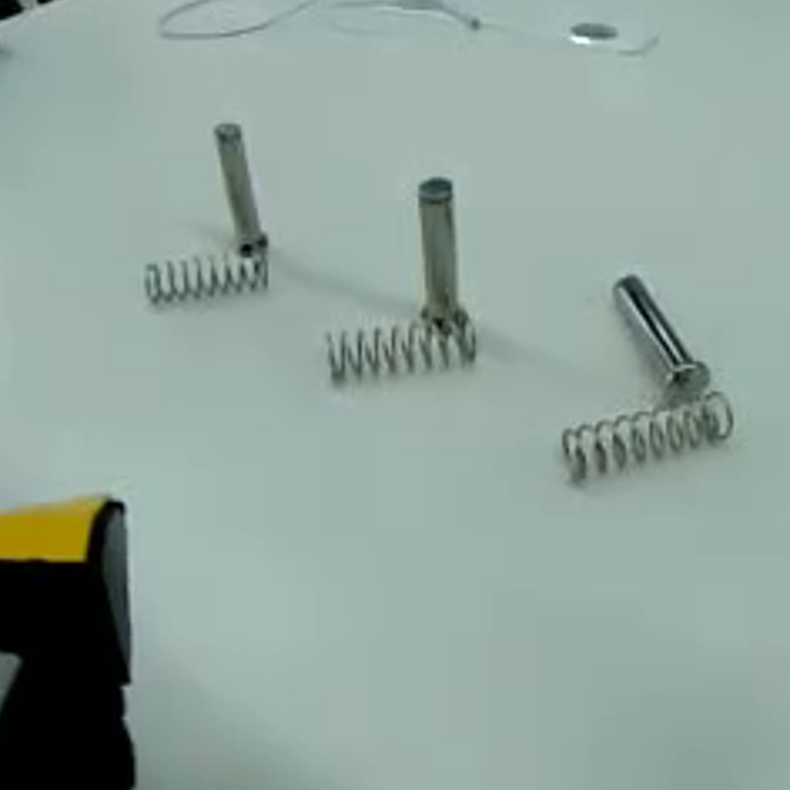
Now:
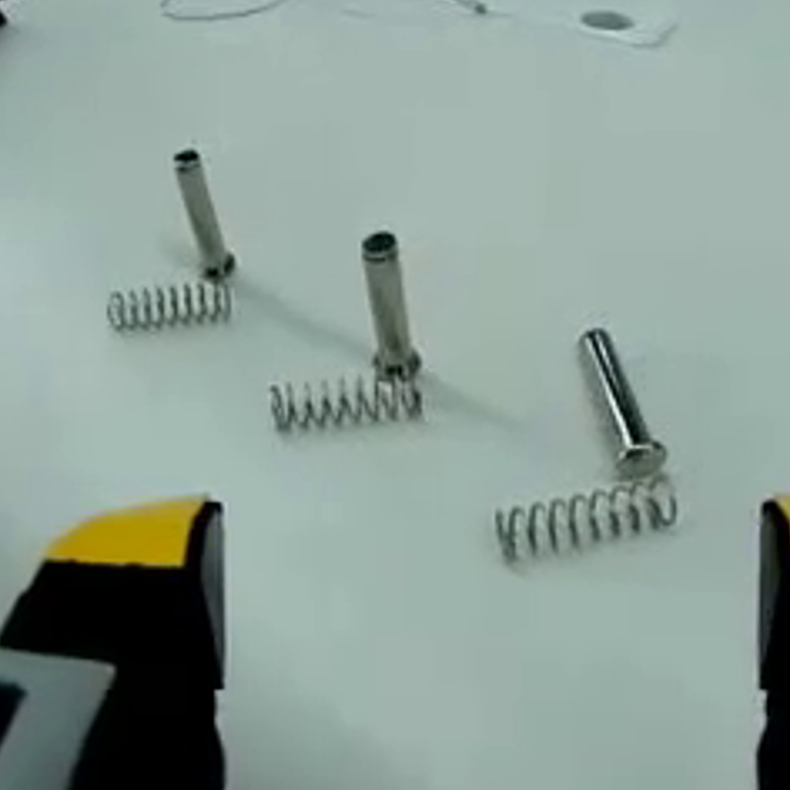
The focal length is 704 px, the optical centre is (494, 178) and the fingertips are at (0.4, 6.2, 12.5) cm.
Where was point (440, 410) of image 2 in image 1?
[489, 353]
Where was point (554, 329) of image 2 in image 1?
[586, 281]
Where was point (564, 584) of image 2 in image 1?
[623, 498]
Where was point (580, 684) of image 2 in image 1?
[658, 588]
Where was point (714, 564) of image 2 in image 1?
[769, 478]
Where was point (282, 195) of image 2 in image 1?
[308, 180]
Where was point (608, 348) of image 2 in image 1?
[641, 291]
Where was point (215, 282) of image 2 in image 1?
[251, 256]
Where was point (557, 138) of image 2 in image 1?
[563, 128]
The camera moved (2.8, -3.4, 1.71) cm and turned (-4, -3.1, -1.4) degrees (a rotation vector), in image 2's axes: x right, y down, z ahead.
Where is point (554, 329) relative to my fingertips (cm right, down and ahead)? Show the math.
Match in image 1: (586, 281)
Lens distortion: small
Corrected for the turn = (586, 281) rotated by (4, 3.1, 1.4) degrees = (622, 235)
Disparity in y = 235 − 329 = -94 px
Pixels from centre = 235 − 178 = 57 px
Depth = (focal length × move down − pixels from centre × move ahead) / disparity = (704 × (-3.4) − 57 × 1.71) / (-94) = (-2393.6 − 97.47) / (-94) = -2491.07 / (-94) = 26.5 cm
Right of the camera = (x − centre x) × depth / focal length = (554 − 494) × 26.5 / 704 = 2.3 cm
Down from the camera = (y − centre y) × depth / focal length = (329 − 178) × 26.5 / 704 = 5.7 cm
From the fingertips = (right, down, depth) − fingertips = (2.3, 5.7, 26.5) − (0.4, 6.2, 12.5) = (1.9, -0.5, 14.0) cm
Would the fingertips close on that exact spot? no
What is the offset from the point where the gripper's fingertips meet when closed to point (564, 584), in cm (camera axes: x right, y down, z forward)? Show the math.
Match in image 1: (623, 498)
Lens distortion: too large to triangulate
Estimated depth ≈ 17.3 cm
Right of the camera ≈ 1.9 cm
Down from the camera ≈ 11.4 cm
From the fingertips = (right, down, depth) − fingertips = (1.9, 11.4, 17.3) − (0.4, 6.2, 12.5) = (1.5, 5.2, 4.8) cm
Would the fingertips close on that exact spot? no
